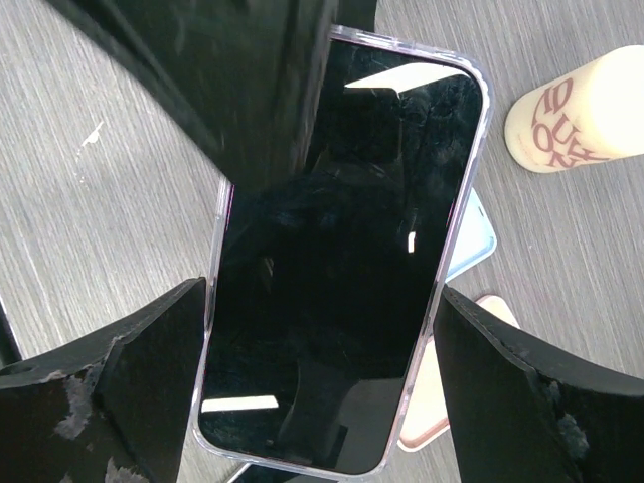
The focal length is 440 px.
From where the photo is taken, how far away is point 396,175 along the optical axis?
0.426 ft

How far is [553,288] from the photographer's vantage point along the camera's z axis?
0.415m

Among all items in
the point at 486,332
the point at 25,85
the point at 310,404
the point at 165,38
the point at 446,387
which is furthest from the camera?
the point at 25,85

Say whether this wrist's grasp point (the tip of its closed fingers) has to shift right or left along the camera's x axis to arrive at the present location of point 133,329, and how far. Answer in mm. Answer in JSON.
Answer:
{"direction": "left", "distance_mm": 42}

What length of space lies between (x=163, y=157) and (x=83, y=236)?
0.086 metres

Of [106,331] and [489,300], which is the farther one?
[489,300]

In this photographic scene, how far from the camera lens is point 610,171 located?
426 mm

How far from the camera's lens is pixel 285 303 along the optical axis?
5.54 inches

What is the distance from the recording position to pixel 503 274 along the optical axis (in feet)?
1.325

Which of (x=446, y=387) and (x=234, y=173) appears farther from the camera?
(x=446, y=387)

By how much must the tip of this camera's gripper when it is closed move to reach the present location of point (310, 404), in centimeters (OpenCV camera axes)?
(-0.3, 3.9, 0.0)

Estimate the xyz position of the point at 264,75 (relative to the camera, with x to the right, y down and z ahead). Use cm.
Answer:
(-0.9, -2.7, 7.0)

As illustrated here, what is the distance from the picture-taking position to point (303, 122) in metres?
0.077

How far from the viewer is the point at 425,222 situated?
133 millimetres

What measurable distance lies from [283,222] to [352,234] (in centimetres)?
2.2

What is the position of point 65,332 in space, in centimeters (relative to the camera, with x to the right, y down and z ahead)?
(-19.6, 7.0, 33.3)

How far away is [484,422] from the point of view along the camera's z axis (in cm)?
9.6

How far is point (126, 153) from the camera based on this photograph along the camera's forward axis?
0.340 m

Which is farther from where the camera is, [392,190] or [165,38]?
[392,190]

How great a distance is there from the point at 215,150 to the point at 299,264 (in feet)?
0.204

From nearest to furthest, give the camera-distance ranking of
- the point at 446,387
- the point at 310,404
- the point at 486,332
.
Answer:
1. the point at 486,332
2. the point at 446,387
3. the point at 310,404

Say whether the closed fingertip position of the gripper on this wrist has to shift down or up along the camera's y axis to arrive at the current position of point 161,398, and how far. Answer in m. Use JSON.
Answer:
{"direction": "down", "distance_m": 0.020}

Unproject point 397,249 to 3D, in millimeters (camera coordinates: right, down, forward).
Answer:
(24, 2, 135)

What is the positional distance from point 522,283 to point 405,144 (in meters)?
0.333

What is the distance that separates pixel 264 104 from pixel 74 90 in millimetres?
327

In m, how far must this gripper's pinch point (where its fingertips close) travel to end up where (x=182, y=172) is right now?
0.239
